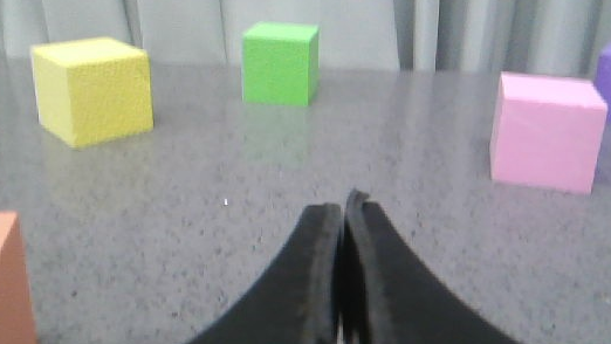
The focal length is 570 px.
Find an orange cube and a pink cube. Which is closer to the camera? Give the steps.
Orange cube: at (1, 331), depth ≈ 17.8 cm
Pink cube: at (549, 118), depth ≈ 36.6 cm
Comparison: 17.8 < 36.6
Answer: orange cube
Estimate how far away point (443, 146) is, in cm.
44.1
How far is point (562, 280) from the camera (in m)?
0.284
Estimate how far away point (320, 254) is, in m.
0.095
